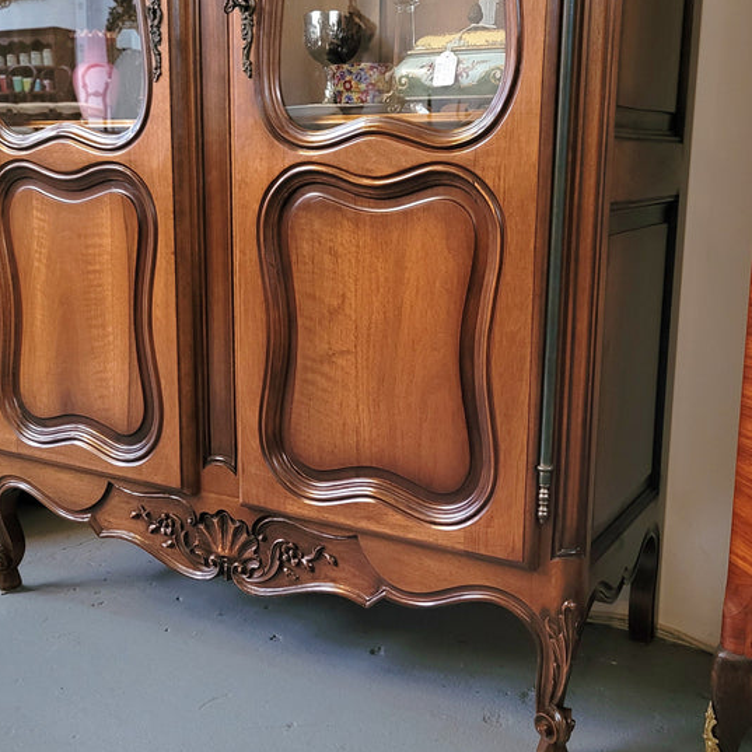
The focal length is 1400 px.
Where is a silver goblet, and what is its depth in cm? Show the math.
Location: (331, 41)
Endpoints: (329, 104), (332, 11)
Apparent size = √((332 - 329)² + (104 - 11)²) = 93 px
Real size ≈ 14.5 cm
Depth = focal length · real size / apparent size = 1400 · 14.5 / 93 = 218.3 cm
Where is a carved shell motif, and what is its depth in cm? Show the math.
Location: (231, 546)
Endpoints: (130, 517), (335, 566)
Apparent size = √((335 - 130)² + (566 - 517)²) = 211 px
Real size ≈ 35.7 cm
Depth = focal length · real size / apparent size = 1400 · 35.7 / 211 = 236.9 cm
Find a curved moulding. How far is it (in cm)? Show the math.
Location: (380, 338)
Endpoints: (371, 181), (391, 506)
Apparent size = √((391 - 371)² + (506 - 181)²) = 326 px
Real size ≈ 50.2 cm
Depth = focal length · real size / apparent size = 1400 · 50.2 / 326 = 215.6 cm
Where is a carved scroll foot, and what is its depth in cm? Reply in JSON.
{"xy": [556, 681], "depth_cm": 211.6}
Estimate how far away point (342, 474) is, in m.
2.230
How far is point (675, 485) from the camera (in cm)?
244.7
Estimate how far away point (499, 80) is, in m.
2.025
